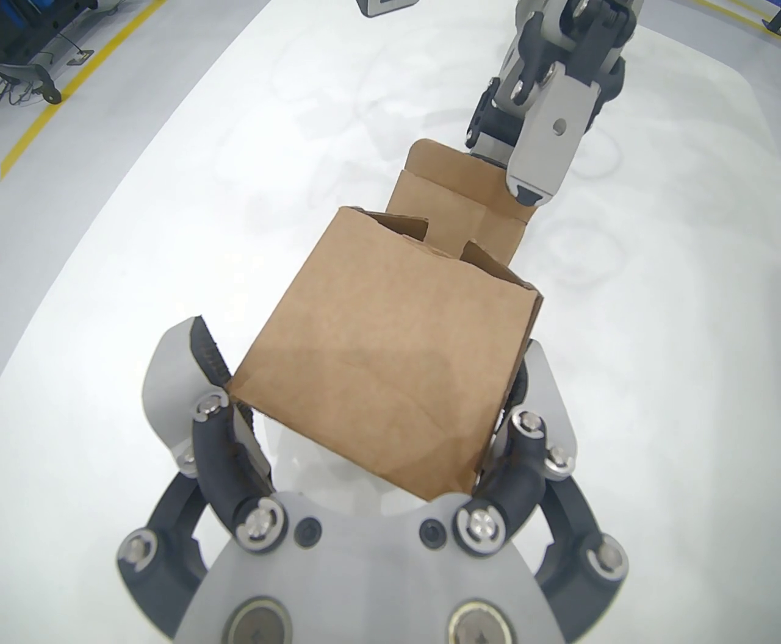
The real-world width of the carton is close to 8.0 cm.
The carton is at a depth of 9.4 cm.
